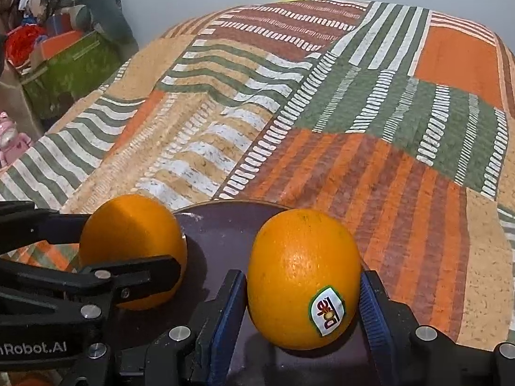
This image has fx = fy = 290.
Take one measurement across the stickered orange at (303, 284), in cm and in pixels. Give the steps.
Physical size ~ 5.9 cm
Endpoints: (296, 351), (311, 209)
Size in the image = sqrt((311 - 296)**2 + (351 - 209)**2) = 143 px
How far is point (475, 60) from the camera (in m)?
0.305
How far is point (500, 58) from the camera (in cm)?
31.4
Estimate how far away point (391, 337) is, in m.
0.074
